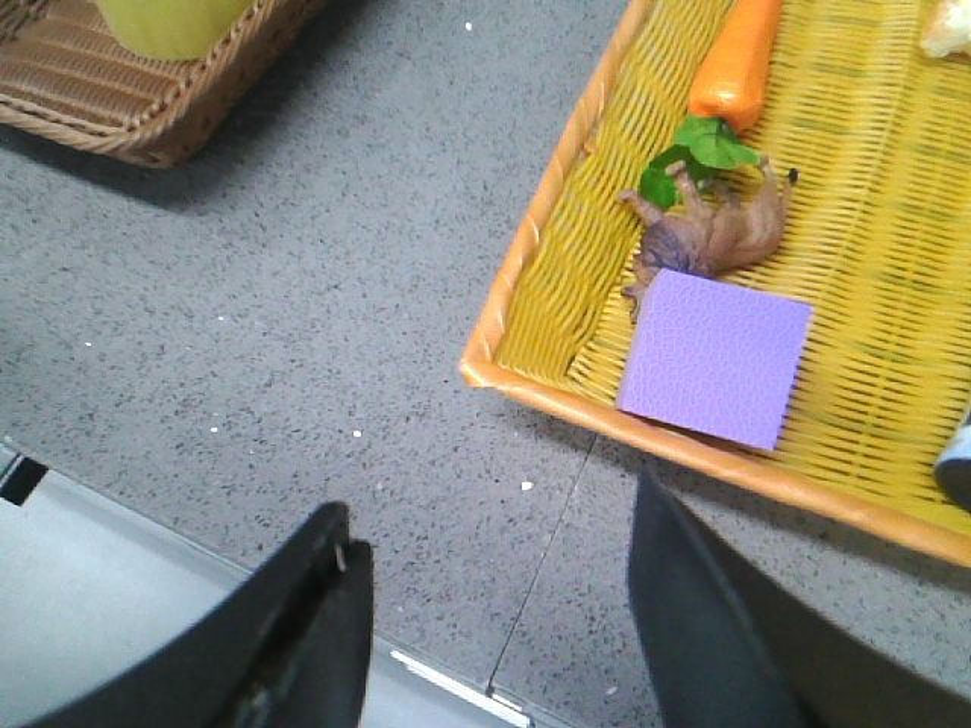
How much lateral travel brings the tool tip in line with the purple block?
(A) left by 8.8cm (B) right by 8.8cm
(B) right by 8.8cm
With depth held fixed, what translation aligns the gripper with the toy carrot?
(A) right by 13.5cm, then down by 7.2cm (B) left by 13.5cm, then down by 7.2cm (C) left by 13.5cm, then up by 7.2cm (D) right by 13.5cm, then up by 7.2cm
(D) right by 13.5cm, then up by 7.2cm
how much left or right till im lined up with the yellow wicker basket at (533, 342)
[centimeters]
Right by 1.9cm
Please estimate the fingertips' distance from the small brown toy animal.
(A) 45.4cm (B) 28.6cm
(B) 28.6cm
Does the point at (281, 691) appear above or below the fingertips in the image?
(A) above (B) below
(B) below
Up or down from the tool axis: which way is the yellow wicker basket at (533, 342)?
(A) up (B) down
(B) down
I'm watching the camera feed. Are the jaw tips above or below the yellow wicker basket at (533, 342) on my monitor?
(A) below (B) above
(A) below
